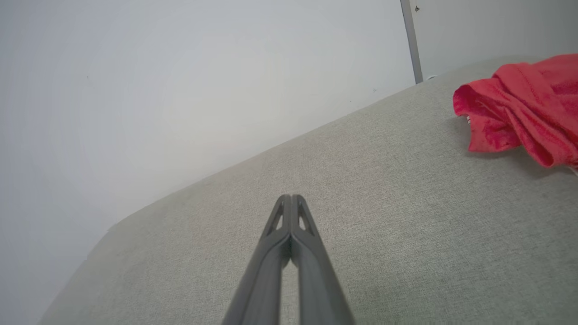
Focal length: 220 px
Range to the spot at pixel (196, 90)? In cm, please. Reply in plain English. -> The distance between the camera and the spot at pixel (196, 90) comes out to 58.7 centimeters.
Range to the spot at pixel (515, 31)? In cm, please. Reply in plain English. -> The distance between the camera and the spot at pixel (515, 31) comes out to 52.2 centimeters.
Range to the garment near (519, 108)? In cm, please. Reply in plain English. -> The distance between the camera and the garment near (519, 108) comes out to 19.5 centimeters.
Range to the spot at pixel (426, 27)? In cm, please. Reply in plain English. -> The distance between the camera and the spot at pixel (426, 27) comes out to 53.0 centimeters.
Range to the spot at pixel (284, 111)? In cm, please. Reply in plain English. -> The distance between the camera and the spot at pixel (284, 111) comes out to 62.4 centimeters.
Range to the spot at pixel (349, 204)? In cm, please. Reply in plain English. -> The distance between the camera and the spot at pixel (349, 204) comes out to 25.8 centimeters.
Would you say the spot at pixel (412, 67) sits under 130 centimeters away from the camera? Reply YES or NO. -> YES
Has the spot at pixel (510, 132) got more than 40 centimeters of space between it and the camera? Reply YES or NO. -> NO
